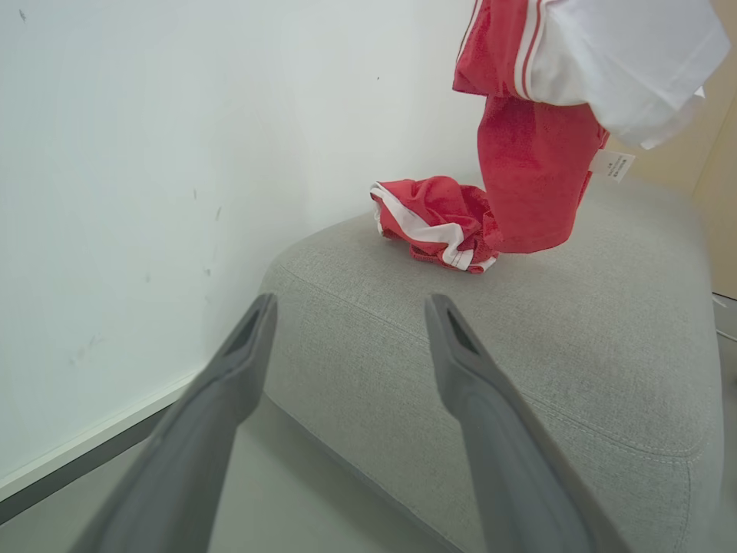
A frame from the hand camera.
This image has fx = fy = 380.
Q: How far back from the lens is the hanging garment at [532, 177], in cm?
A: 34.6 cm
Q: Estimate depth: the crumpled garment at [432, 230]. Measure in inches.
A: 17.6 in
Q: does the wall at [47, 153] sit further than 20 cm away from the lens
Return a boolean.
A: True
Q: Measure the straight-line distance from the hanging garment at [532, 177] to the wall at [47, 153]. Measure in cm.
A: 50.3 cm
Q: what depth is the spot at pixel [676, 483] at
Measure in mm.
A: 293 mm
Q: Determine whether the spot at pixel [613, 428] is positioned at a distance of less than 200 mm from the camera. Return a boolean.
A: False
